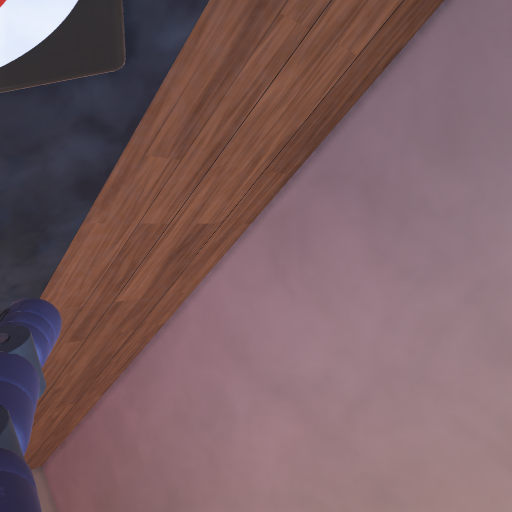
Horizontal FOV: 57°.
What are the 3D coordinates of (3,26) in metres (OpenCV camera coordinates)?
(-0.100, -0.091, 0.187)

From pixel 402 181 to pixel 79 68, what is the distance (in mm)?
1595

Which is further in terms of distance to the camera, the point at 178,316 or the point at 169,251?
the point at 178,316

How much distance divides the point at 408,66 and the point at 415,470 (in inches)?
56.59

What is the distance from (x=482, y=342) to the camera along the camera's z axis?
1.53 m

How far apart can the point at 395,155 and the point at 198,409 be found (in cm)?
161.3

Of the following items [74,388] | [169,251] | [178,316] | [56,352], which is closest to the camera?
[169,251]

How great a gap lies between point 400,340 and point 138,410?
177.3cm

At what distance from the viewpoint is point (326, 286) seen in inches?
75.48

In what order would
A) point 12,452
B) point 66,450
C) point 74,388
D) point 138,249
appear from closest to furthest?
1. point 12,452
2. point 138,249
3. point 74,388
4. point 66,450

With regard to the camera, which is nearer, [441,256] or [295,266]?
[441,256]

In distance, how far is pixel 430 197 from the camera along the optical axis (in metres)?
1.62

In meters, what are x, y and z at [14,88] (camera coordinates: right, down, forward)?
(-0.108, -0.075, 0.212)

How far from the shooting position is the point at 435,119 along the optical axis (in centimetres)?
159.8

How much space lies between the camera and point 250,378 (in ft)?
7.28

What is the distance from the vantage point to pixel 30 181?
0.916ft

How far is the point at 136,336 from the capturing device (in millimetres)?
2569

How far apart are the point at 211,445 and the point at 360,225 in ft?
4.59

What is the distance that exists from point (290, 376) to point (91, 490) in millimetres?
2062

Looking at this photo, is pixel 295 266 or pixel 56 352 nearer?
pixel 295 266

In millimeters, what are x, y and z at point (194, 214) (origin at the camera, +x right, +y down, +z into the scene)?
(-241, -163, 1853)

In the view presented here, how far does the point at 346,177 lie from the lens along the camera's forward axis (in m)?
1.83

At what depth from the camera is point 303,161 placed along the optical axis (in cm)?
194.9
